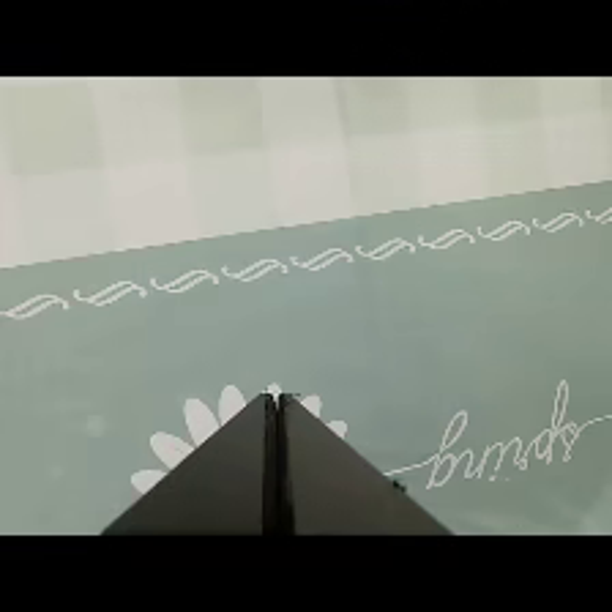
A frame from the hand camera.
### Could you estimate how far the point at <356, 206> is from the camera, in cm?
Maybe 33.3 centimetres.

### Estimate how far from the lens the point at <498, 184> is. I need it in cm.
Roughly 35.4 centimetres from the viewpoint.

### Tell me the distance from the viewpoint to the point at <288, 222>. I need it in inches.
Close to 12.8 inches.

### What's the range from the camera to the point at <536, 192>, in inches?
The camera is 14.2 inches from the point at <536, 192>.

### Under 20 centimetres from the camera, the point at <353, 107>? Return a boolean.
False

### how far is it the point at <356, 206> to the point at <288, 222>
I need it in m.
It's about 0.037 metres.

